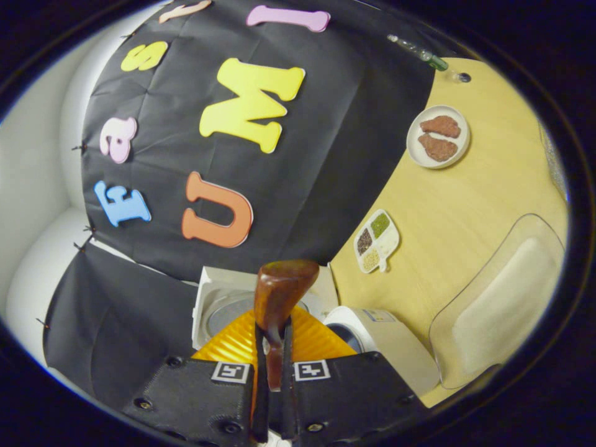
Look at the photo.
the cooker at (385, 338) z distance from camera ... 23.8 cm.
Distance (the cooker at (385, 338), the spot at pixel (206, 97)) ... 88.0 cm.
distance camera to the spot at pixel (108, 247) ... 65.1 cm.
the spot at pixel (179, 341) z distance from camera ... 70.1 cm.
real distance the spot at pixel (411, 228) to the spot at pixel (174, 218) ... 84.8 cm.
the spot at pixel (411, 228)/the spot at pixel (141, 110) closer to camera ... The spot at pixel (411, 228).
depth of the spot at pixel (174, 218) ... 72.4 cm.
